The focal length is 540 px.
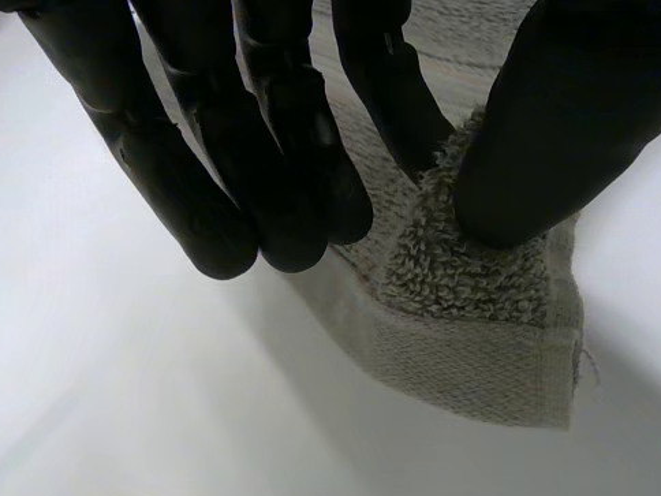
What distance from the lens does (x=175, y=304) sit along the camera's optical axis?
0.913 ft

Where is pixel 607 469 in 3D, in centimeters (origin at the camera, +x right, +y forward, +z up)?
(8.7, 16.1, -7.0)

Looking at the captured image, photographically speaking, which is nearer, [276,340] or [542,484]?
[542,484]

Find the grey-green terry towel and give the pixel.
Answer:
(473, 316)

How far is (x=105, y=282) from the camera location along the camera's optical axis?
0.310 m

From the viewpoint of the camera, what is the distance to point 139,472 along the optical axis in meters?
0.251

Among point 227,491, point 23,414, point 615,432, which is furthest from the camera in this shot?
point 23,414

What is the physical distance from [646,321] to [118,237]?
276 millimetres

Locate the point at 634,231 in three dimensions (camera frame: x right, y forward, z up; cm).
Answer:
(10.5, 18.1, 0.6)

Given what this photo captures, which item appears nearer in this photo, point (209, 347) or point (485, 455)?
point (485, 455)

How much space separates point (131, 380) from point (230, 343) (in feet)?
0.205

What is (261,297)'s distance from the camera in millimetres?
253

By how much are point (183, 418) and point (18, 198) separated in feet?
0.772

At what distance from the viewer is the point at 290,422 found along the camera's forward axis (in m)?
0.221

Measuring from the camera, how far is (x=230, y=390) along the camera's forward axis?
0.795ft

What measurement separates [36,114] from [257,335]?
0.304 meters

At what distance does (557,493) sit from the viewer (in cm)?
16.5

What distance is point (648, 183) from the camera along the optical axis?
185mm
